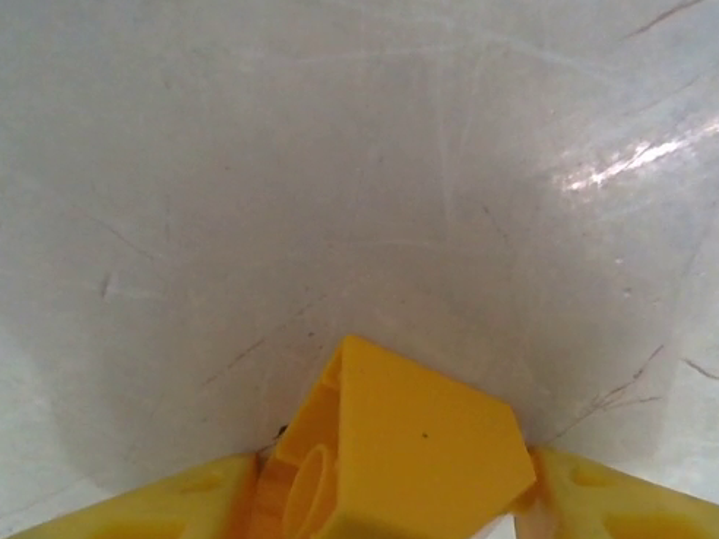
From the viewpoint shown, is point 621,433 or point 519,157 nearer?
point 519,157

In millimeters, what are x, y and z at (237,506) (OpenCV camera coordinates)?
(-17, 33, 79)

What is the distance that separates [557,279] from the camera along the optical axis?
0.258ft

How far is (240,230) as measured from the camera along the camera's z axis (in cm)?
7.5

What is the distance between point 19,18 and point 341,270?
0.05 metres

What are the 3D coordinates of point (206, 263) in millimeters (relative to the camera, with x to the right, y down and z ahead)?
(-20, -1, 77)

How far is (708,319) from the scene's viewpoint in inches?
3.22

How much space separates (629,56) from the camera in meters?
0.07

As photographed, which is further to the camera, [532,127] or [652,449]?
[652,449]

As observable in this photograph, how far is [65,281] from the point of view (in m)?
0.08

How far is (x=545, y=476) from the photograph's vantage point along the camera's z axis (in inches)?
3.09

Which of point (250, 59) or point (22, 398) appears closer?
point (250, 59)

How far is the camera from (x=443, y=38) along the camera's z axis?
6.5 cm

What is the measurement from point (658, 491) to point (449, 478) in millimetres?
29

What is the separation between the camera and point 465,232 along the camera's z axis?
0.248ft

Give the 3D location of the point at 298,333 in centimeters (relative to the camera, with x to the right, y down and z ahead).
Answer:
(-0.9, 0.9, 8.2)

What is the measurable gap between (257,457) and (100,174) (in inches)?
1.89

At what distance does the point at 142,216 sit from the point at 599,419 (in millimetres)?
75

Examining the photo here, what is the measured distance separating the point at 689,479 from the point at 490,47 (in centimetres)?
8.1

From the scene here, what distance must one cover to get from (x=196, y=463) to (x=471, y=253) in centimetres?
5.5

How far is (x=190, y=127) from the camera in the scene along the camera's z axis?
6.9 centimetres
